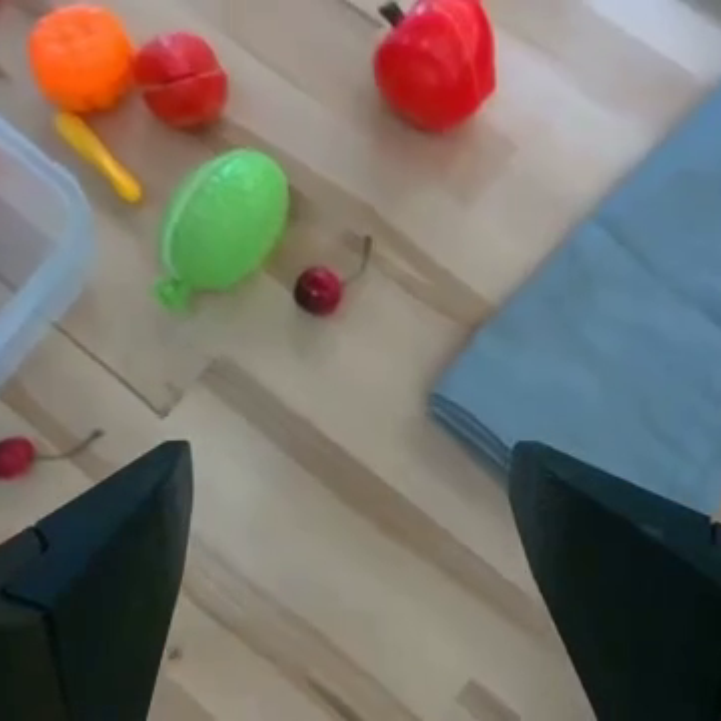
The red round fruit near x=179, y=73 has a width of 3.9 cm.
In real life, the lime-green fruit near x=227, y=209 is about 8.2 cm long.
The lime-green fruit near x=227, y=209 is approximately 4.9 cm in width.
